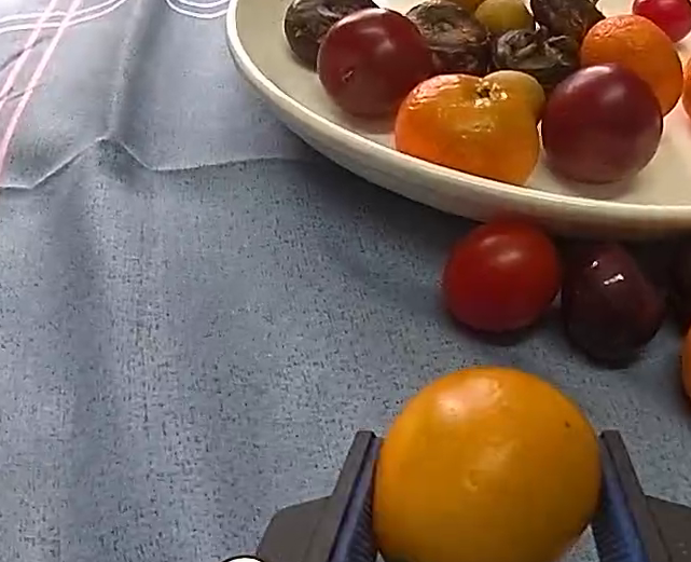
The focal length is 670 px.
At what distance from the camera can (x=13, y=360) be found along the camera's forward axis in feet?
0.547

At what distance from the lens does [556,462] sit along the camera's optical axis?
9.5 cm

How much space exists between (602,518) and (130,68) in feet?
0.775

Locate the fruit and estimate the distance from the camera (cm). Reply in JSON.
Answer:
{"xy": [487, 480], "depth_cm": 9.3}

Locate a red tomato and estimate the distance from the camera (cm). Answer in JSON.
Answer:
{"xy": [500, 275], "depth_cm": 16.4}

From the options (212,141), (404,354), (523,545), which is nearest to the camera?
(523,545)

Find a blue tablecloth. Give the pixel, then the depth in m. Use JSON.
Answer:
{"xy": [8, 281], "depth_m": 0.186}

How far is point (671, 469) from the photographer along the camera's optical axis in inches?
5.74

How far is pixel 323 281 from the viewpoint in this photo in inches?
7.39

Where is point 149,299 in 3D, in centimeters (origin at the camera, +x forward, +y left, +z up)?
(18.1, 5.5, -0.5)

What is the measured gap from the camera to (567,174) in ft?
0.685

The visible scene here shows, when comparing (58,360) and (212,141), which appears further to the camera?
(212,141)

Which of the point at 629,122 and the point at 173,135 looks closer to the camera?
the point at 629,122

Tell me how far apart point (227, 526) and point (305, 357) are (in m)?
0.050

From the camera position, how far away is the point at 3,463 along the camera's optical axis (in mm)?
145

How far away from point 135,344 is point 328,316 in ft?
0.174

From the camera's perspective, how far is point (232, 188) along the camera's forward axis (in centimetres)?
21.5

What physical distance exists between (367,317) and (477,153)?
0.180ft

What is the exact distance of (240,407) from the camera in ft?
0.521

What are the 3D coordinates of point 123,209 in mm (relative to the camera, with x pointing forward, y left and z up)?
(204, 72, 22)
